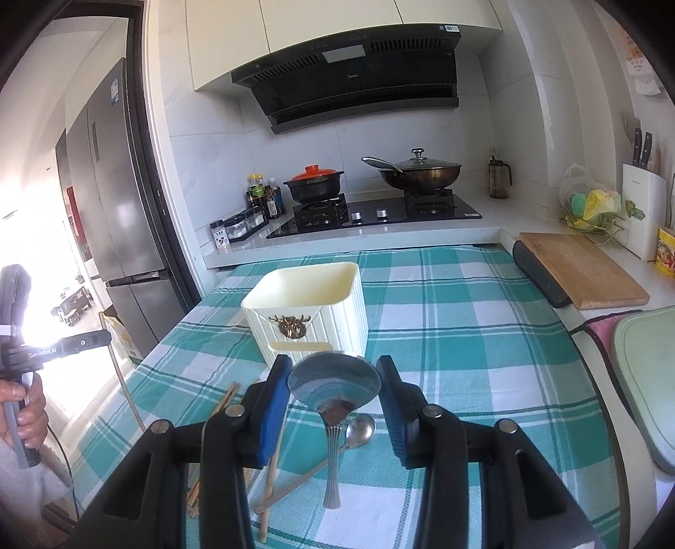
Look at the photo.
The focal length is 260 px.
**Between the black stove located at x=379, y=213 and the black hood located at x=359, y=76, how far is it? Report lengths in centimetres. Round it.**
63 cm

**Which of the table located at x=484, y=320 or the white counter located at x=379, y=235 is the shorter distance from the camera?**
the table

**Let me check the distance from the white counter located at x=379, y=235 to the table located at x=484, y=320. Report lengths in centimetres. Round it.**
41 cm

**What's the camera's distance to the black stove located at x=379, y=213? Report lengths in centimetres. Round it.**
83 cm

**Measure the point at x=260, y=447 to the point at x=314, y=455, straight line. Report lengths in centimetres. Round it.**
24 cm

**Can you tell how far the point at x=260, y=447 is from the camera? Report lengths in centimetres. Round it.**
7 cm

**How far is it from the point at x=423, y=119 over to the point at x=267, y=299? Report lengths in centimetres. Round it.**
112 cm

